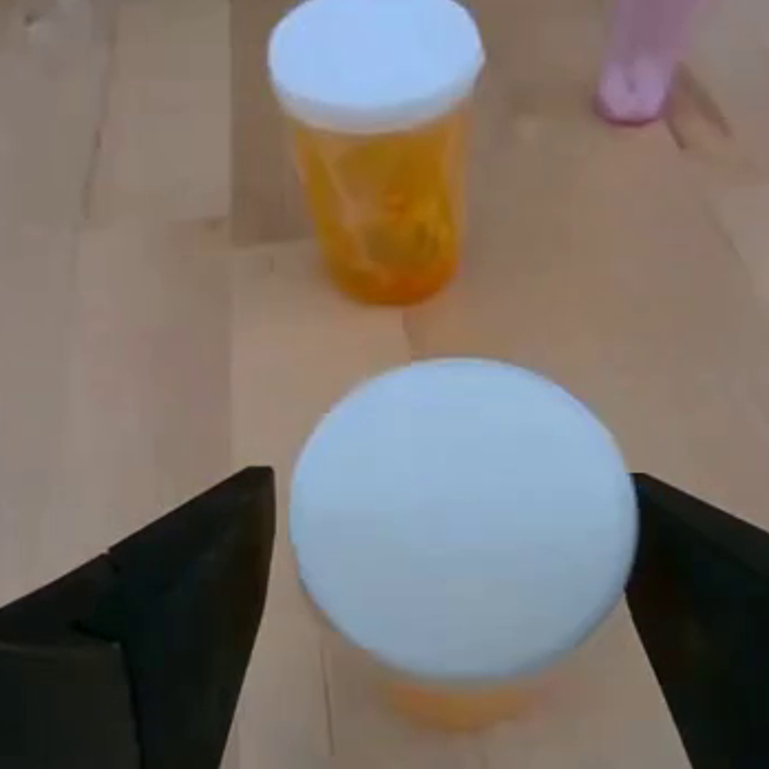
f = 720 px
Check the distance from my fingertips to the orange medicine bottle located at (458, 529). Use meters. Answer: roughly 0.021 m
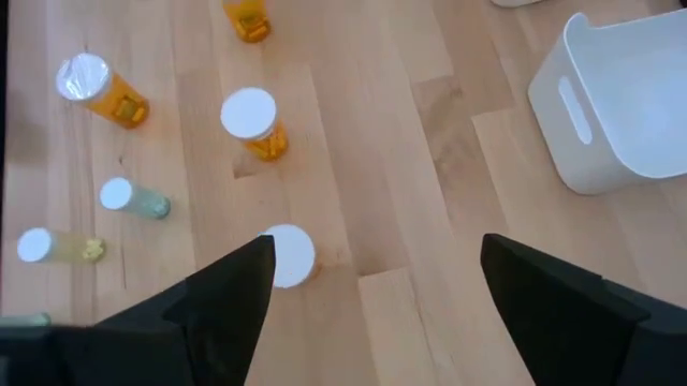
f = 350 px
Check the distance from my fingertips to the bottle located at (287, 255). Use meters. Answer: roughly 0.151 m
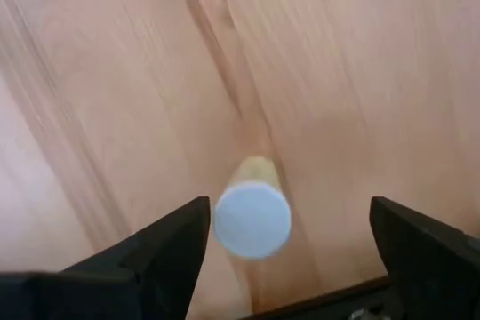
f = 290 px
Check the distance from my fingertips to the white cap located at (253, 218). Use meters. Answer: roughly 0.022 m
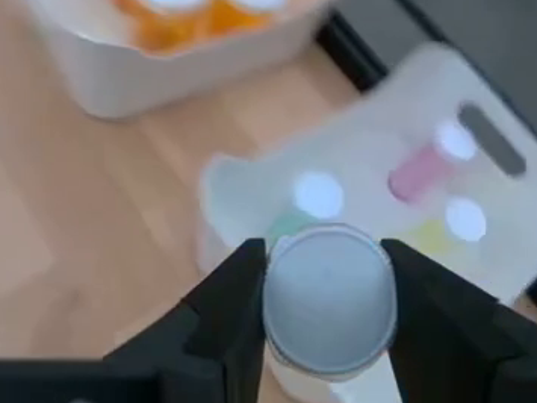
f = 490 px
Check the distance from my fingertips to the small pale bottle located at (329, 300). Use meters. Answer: roughly 0.015 m
